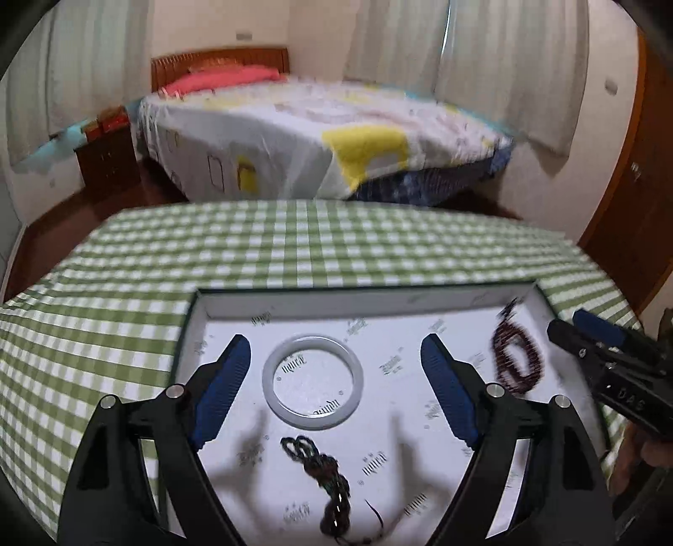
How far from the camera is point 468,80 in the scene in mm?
1083

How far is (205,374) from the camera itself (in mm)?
80

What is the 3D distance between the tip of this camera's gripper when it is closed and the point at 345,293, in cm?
6.7

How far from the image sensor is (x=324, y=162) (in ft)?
1.19

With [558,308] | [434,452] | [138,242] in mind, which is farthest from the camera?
[138,242]

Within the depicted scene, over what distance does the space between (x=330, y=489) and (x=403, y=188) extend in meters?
0.53

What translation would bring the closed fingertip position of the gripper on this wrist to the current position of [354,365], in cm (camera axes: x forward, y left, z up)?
(4.9, -1.3, -3.3)

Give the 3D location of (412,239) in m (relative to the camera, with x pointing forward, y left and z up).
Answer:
(0.329, -0.099, 0.041)

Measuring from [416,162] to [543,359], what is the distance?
47.0 centimetres

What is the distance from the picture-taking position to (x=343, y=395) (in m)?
0.16

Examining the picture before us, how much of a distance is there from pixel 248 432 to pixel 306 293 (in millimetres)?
108

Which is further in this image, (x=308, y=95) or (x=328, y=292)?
(x=308, y=95)

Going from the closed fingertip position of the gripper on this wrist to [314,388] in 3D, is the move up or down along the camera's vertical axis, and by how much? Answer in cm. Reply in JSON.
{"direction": "down", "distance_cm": 4.6}

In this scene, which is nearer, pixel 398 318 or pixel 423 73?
pixel 398 318

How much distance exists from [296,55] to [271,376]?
2813 millimetres

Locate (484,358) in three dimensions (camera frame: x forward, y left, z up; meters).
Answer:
(0.189, -0.128, -0.076)

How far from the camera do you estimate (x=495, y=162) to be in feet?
3.59

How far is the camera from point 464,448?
0.13m

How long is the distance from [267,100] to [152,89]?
1.64 m

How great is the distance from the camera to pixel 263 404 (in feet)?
0.50

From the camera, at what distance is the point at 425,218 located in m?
0.38

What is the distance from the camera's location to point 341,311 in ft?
0.67

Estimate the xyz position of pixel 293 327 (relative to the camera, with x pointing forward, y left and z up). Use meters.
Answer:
(0.199, 0.034, -0.045)

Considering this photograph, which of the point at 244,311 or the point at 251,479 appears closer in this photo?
the point at 251,479

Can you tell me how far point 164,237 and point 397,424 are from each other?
1.123 feet

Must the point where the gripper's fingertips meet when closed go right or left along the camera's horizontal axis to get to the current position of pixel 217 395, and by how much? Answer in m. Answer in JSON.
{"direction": "left", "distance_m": 0.042}

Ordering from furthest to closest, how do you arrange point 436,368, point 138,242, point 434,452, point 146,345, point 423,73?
point 423,73, point 138,242, point 146,345, point 434,452, point 436,368
